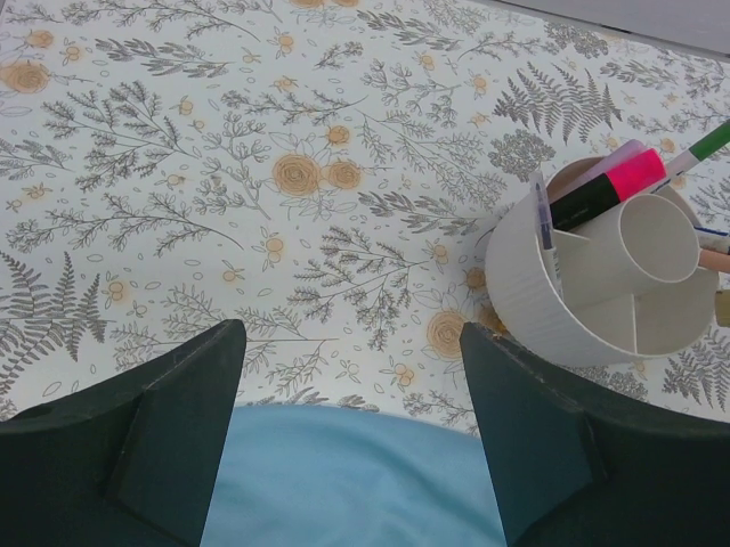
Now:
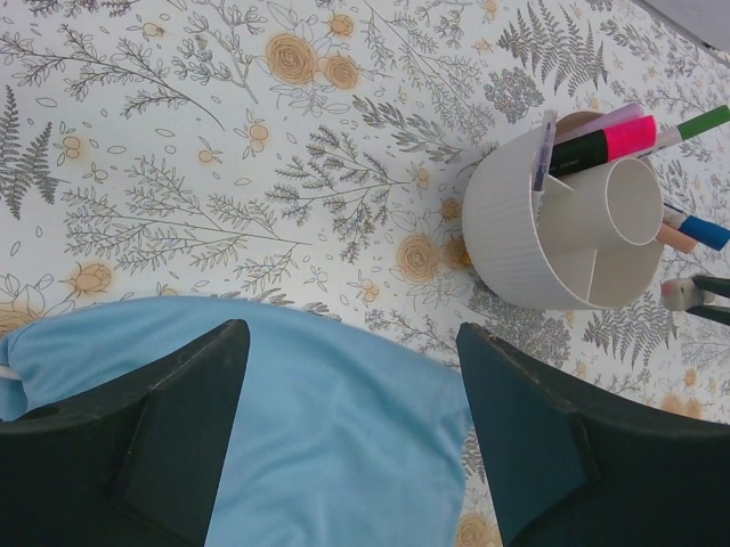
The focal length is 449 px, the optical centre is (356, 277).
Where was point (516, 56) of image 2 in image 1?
[515, 119]
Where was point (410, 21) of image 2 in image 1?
[402, 115]
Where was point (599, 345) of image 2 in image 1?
[687, 395]
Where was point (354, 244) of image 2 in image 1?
[380, 331]
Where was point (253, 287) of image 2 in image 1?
[286, 390]
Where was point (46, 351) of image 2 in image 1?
hidden
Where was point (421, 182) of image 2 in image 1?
[440, 258]
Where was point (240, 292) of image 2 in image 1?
[274, 396]
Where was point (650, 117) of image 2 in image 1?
[652, 150]
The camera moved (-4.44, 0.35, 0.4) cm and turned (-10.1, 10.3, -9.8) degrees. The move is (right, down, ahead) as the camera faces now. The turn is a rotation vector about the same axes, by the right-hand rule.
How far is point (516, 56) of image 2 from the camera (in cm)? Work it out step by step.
In image 1: (515, 119)
Lens distortion: small
Without the rotation = (515, 119) rotated by (10.1, -10.3, 9.8) degrees = (469, 59)
Shift in x = 469 − 516 = -47 px
Pixels from centre = 469 − 356 = 113 px
Depth = (focal length × move right − pixels from centre × move ahead) ÷ shift = (449 × (-4.44) − 113 × 0.4) ÷ (-47) = (-1993.56 − 45.2) ÷ (-47) = -2038.76 ÷ (-47) = 43.4 cm
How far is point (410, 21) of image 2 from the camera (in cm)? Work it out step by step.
In image 1: (402, 115)
Lens distortion: small
Without the rotation = (402, 115) rotated by (10.1, -10.3, 9.8) degrees = (358, 25)
Shift in x = 358 − 410 = -52 px
Pixels from centre = 358 − 356 = 2 px
Depth = (focal length × move right − pixels from centre × move ahead) ÷ shift = (449 × (-4.44) − 2 × 0.4) ÷ (-52) = (-1993.56 − 0.8) ÷ (-52) = -1994.36 ÷ (-52) = 38.4 cm
